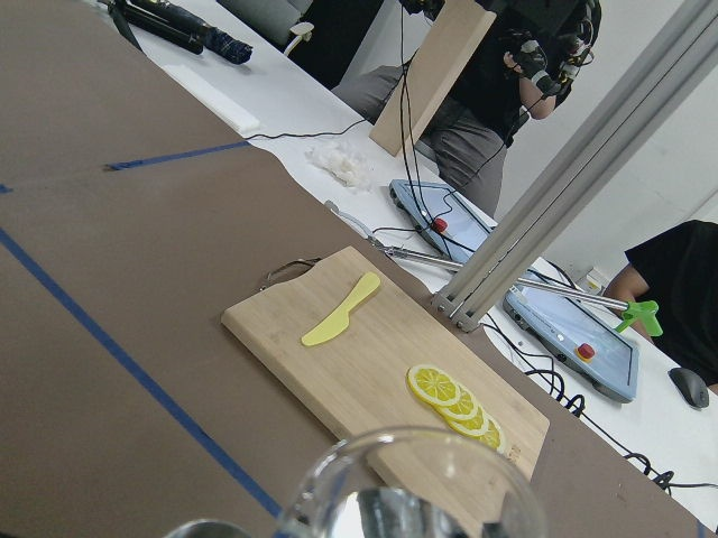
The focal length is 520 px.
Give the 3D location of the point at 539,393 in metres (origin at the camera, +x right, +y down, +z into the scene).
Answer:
(0.233, 0.166, 0.678)

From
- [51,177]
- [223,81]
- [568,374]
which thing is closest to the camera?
[51,177]

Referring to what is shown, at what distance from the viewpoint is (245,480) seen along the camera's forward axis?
39.8cm

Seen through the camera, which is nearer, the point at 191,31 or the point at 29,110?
the point at 29,110

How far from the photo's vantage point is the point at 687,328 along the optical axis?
1.514 metres

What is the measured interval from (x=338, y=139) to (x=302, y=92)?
0.211 metres

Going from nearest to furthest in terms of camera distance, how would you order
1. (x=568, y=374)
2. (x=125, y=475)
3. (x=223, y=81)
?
1. (x=125, y=475)
2. (x=568, y=374)
3. (x=223, y=81)

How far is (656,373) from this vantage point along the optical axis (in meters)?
1.168

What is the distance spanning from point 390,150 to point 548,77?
402 mm

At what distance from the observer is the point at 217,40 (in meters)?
1.224

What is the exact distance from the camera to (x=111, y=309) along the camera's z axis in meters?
0.451

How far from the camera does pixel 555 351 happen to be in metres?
0.981

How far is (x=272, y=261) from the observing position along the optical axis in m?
0.609

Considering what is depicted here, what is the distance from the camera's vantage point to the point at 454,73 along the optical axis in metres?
1.250

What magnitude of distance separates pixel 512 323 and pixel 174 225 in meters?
0.675

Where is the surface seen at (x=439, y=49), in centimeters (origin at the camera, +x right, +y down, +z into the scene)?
(18.3, -50.6, 120.7)

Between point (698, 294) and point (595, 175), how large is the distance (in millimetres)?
1195

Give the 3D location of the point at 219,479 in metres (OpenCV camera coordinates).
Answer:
(-0.106, 0.159, 0.389)

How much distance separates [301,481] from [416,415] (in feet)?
0.481

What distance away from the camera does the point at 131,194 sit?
573mm

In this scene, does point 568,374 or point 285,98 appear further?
point 285,98

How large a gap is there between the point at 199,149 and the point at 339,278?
277 millimetres

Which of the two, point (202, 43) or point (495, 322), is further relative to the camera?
point (202, 43)
